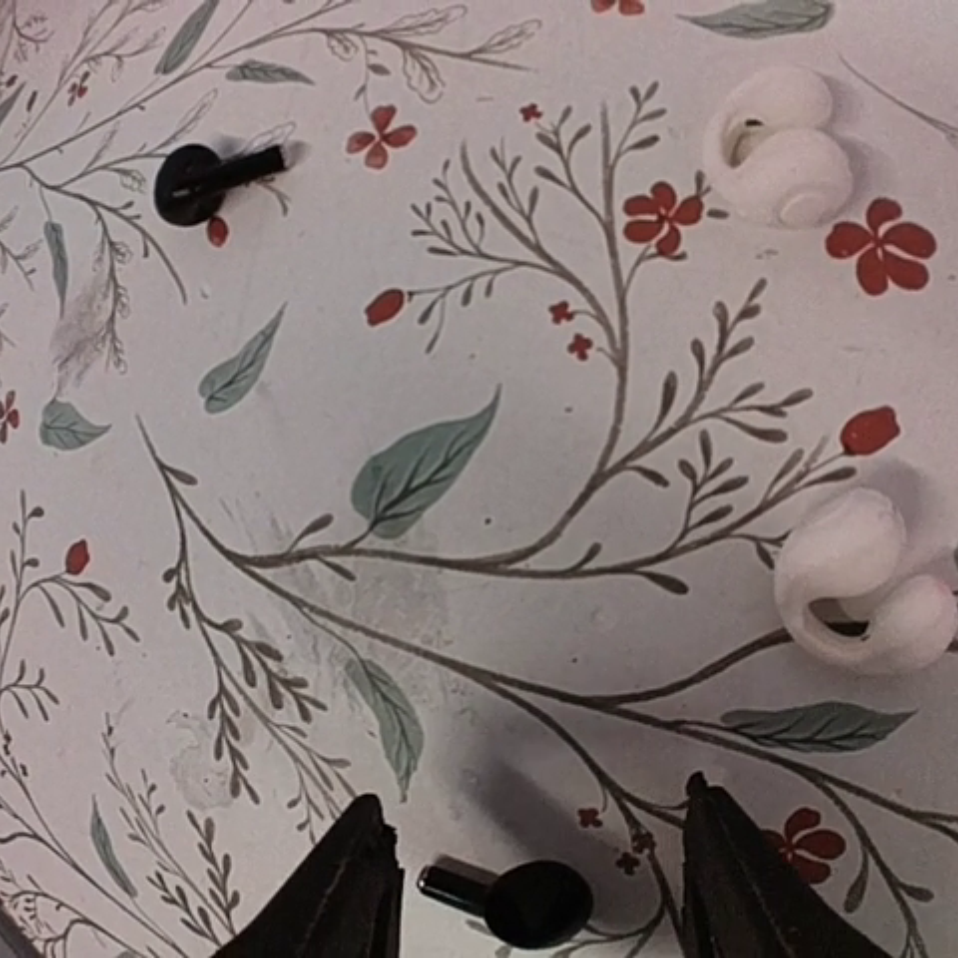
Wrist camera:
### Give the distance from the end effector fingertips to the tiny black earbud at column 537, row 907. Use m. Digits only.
0.020

